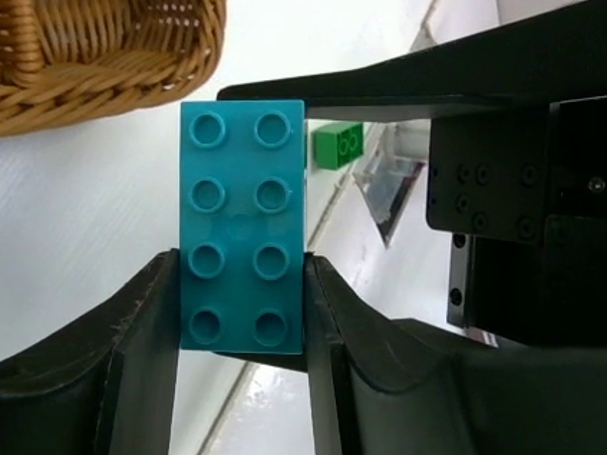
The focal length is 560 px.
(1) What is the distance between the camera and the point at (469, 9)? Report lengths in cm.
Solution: 68.1
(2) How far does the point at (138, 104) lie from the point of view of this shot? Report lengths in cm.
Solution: 22.5
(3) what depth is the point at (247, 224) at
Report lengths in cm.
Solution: 14.0
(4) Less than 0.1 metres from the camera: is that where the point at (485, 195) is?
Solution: No.
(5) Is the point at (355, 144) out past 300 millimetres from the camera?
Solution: Yes.
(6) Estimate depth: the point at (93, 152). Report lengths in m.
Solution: 0.284
